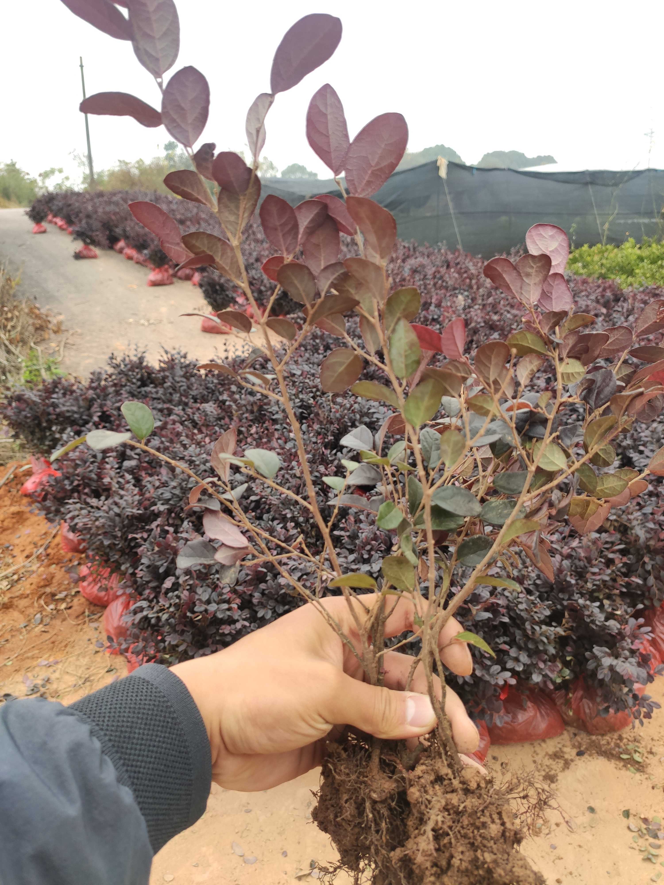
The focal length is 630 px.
The depth of the red plastic wrapping bag at x=527, y=718 is 111.3 centimeters.
The depth at the point at x=230, y=671 is 66.2 centimeters.
Going straight from the point at x=227, y=736 to the red plastic wrapping bag at x=527, y=718 covers 66.3 centimeters.
